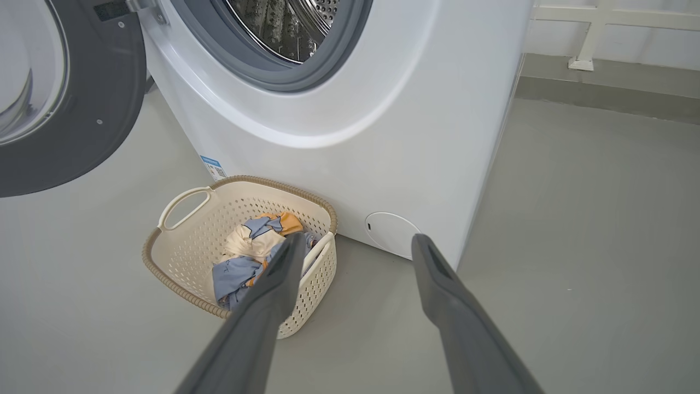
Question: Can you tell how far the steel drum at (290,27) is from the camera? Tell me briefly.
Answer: From where the picture was taken, the steel drum at (290,27) is about 57.0 centimetres away.

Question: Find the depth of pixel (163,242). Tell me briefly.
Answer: Seen from the camera, pixel (163,242) lies at a depth of 43.2 centimetres.

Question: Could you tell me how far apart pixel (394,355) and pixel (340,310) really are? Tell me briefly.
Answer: A straight line from pixel (394,355) to pixel (340,310) would be 10.9 centimetres long.

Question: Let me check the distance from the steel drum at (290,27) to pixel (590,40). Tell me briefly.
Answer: The real-world distance between the steel drum at (290,27) and pixel (590,40) is approximately 86.3 centimetres.

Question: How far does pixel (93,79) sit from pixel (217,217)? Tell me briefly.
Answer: From pixel (217,217) to pixel (93,79) it is 28.0 centimetres.

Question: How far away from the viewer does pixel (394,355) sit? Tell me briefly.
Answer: Looking through the camera, pixel (394,355) is about 39.9 centimetres away.

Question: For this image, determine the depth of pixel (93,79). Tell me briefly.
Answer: Pixel (93,79) has a depth from the camera of 36.9 centimetres.

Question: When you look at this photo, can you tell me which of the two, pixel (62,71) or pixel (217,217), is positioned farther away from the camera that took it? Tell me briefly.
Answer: Of pixel (62,71) and pixel (217,217), the one with the larger depth is pixel (217,217).

